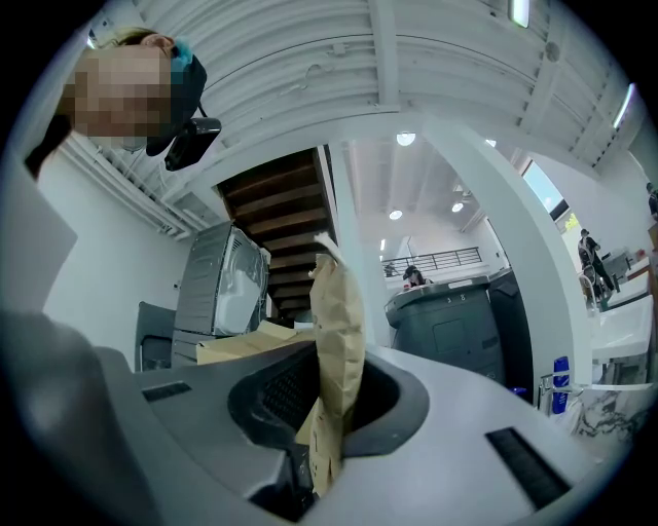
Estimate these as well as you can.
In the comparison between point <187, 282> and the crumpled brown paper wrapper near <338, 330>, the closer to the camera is the crumpled brown paper wrapper near <338, 330>.
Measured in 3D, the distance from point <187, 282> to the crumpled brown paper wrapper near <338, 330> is 1.41 m.
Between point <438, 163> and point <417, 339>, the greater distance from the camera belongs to point <438, 163>.
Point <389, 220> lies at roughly 4.60 m from the camera.
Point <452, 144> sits 0.73 m from the camera.
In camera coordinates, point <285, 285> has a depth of 2.40 m.
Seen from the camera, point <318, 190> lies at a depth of 1.60 m.
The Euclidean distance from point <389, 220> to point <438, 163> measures 2.14 m.
